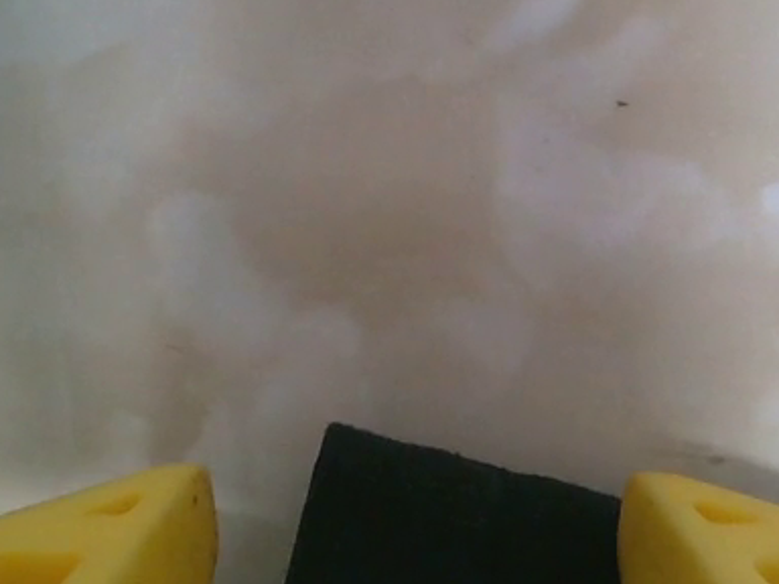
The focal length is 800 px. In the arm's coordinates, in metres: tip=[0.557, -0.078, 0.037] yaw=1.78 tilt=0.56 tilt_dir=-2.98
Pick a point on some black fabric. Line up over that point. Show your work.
Black fabric: at (455, 576)
Where the gripper would land: (417, 493)
Offset right in the image ≈ 0.005 m
Offset up in the image ≈ -0.010 m
Image right, in the arm's axes = (cos(yaw), sin(yaw)) = (cos(1.78), sin(1.78)) = (-0.208, 0.978)
Image up, in the arm's axes = (-sin(yaw), cos(yaw)) = (-0.978, -0.208)
Move = offset right * image right + offset up * image up = 0.005 * (-0.208, 0.978) + (-0.010) * (-0.978, -0.208) = (0.009, 0.007) m
Goal = tip + move = (0.557, -0.078) + (0.009, 0.007) = (0.566, -0.071) m
Length of the move = sqrt(0.009^2 + 0.007^2) = 0.011 m
Already lined up (within 0.02 m)? 0.011 < 0.02, so yes
